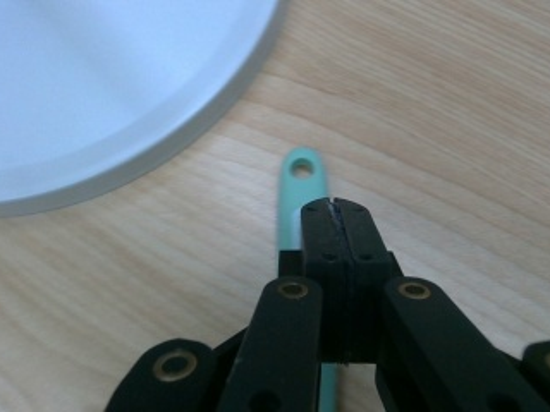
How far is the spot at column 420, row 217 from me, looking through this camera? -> 121 millimeters.
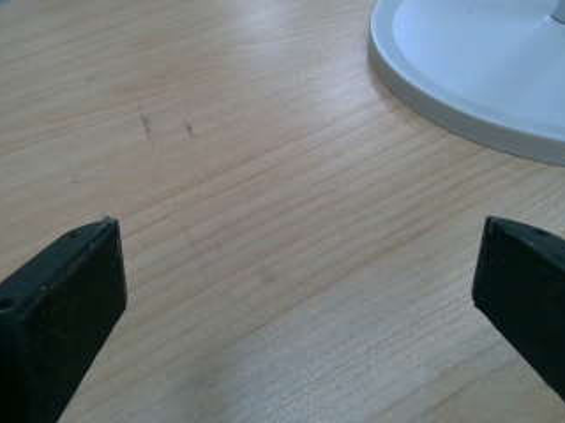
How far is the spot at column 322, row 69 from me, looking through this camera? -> 227 millimeters.
